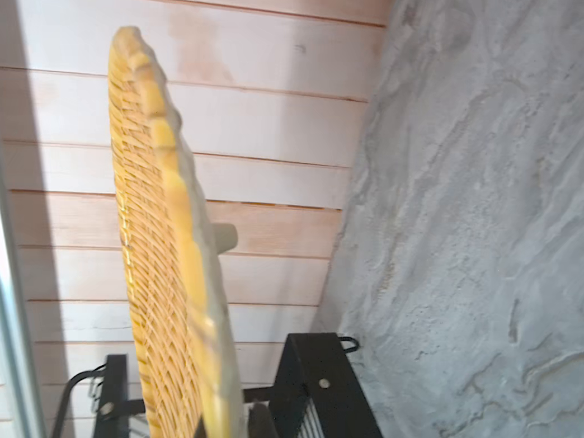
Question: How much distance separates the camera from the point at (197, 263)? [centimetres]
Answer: 6.6 cm

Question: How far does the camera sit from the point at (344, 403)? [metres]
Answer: 0.326 m

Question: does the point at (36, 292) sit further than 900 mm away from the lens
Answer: no

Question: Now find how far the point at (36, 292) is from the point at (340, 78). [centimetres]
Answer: 41.8 cm

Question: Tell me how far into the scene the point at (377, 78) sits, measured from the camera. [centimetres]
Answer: 37.2 cm

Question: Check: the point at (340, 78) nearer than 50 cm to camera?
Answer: yes

